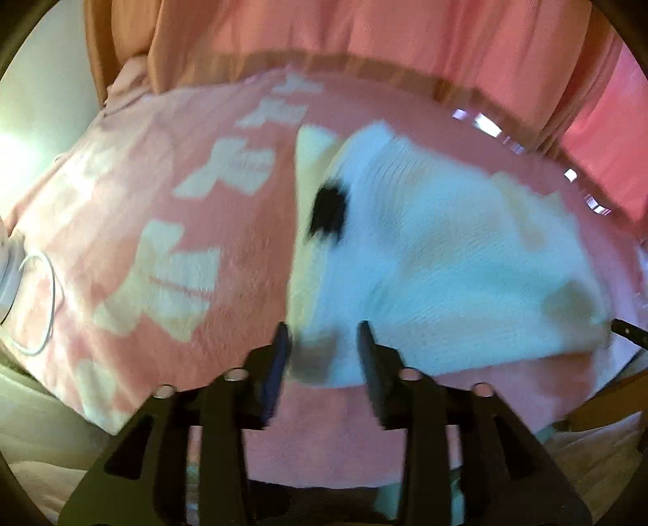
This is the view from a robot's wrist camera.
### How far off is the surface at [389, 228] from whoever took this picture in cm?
16.7 cm.

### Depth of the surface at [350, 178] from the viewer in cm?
17.1 cm.

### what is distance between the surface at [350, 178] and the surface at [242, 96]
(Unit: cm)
31.5 cm.

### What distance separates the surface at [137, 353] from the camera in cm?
13.3 cm.

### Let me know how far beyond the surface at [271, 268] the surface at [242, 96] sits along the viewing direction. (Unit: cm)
14.9 cm.

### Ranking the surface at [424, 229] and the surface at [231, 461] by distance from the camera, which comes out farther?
The surface at [424, 229].

